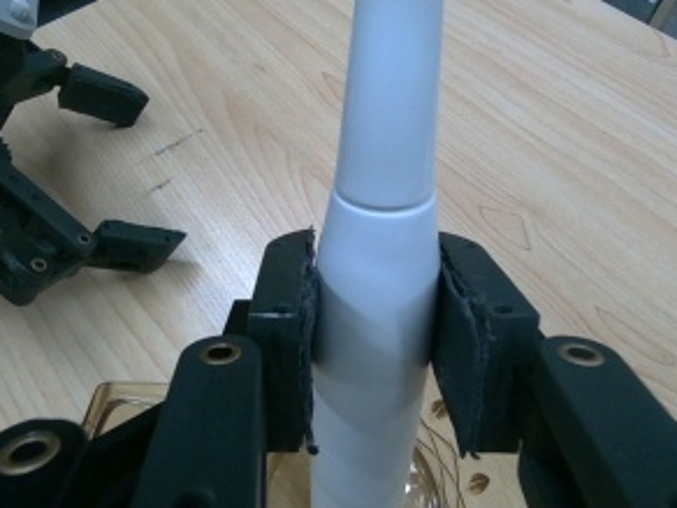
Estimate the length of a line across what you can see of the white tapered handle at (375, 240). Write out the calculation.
Physical span ≈ 2.0 cm
Endpoints: (321, 239), (437, 242)
Span in the image = √((437 − 321)² + (242 − 239)²) = 116 px
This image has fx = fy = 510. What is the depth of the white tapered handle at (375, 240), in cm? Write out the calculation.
Depth = focal length × physical span ÷ span in the image = 510 × 2.0 ÷ 116 = 8.8 cm
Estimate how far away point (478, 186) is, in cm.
25.5
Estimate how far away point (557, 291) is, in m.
0.225
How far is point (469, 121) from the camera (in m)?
0.278
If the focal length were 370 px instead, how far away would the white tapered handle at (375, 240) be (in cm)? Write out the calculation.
Depth = focal length × physical span ÷ span in the image = 370 × 2.0 ÷ 116 = 6.4 cm
